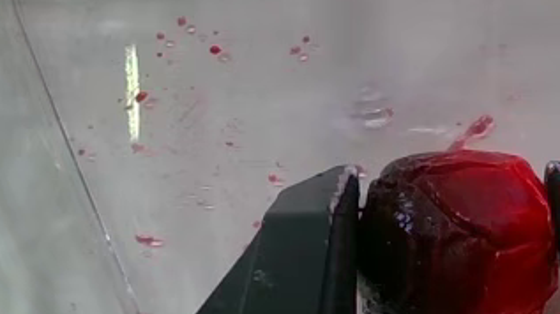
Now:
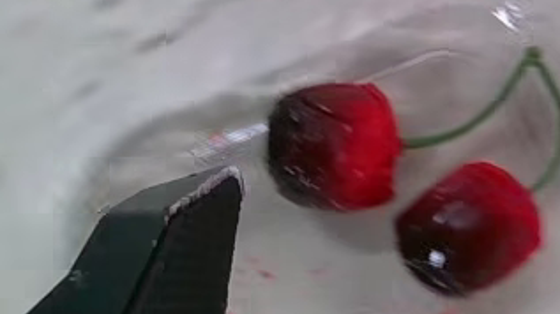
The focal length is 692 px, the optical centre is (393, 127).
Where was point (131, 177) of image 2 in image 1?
out of view
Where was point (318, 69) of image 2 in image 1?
out of view
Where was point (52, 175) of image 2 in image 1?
out of view
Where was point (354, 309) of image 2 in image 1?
[346, 106]
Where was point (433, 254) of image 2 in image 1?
moved
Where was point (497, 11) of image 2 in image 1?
out of view
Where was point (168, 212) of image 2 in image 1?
on the gripper
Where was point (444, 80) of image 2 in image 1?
out of view
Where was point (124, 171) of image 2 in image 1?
out of view
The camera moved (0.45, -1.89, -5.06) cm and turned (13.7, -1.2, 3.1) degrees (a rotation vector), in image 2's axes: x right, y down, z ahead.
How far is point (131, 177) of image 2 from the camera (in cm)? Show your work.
Same point in image 1: out of view, so can't triangulate
Depth by eye ≈ 17.0 cm
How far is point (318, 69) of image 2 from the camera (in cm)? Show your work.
Same point in image 1: out of view, so can't triangulate
Depth by eye ≈ 16.7 cm
